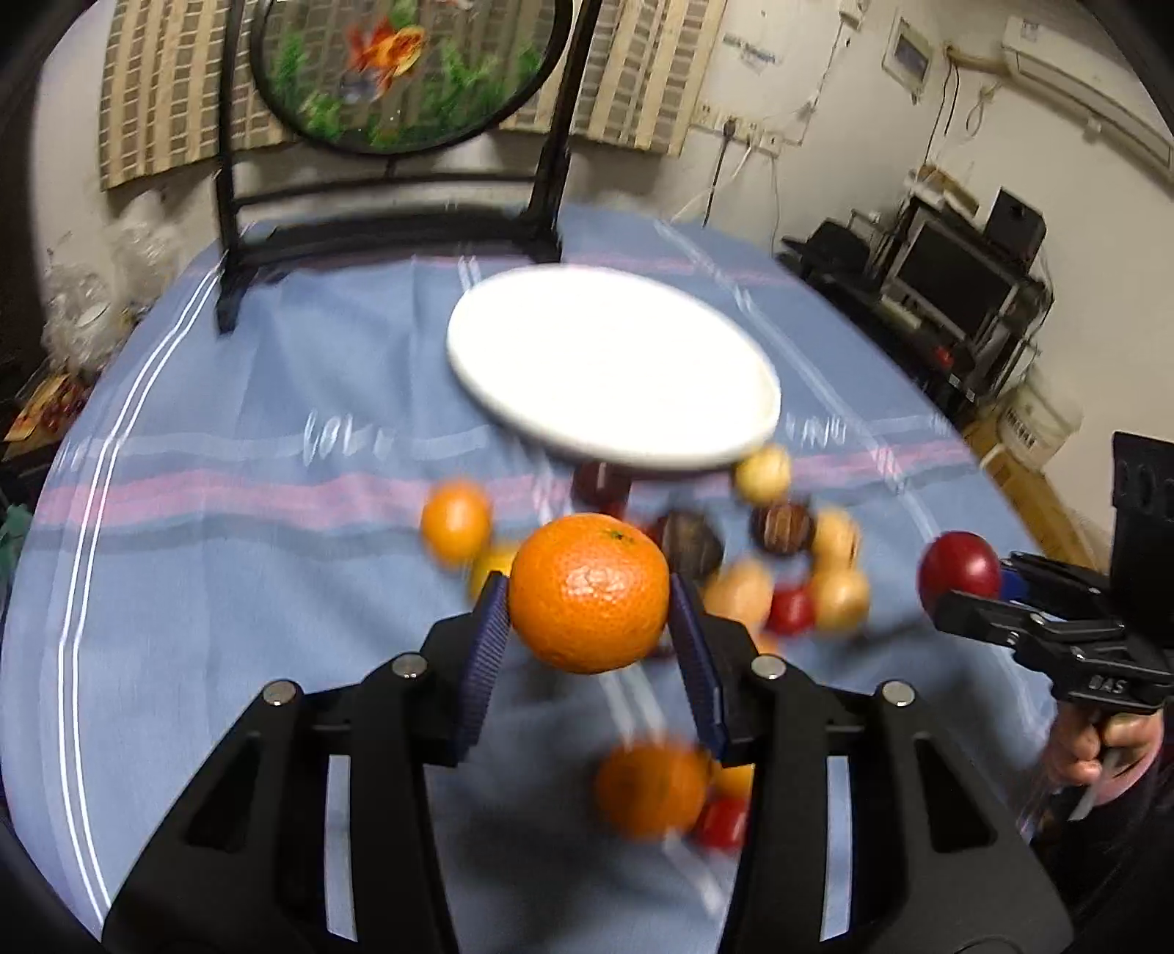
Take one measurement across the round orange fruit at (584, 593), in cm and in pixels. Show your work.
Actual span ≈ 4.0 cm
Edge pixels: (508, 593), (668, 593)
Apparent span = 668 - 508 = 160 px
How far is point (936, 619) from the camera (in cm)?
13.8
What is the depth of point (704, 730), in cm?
7.0
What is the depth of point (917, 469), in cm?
35.1
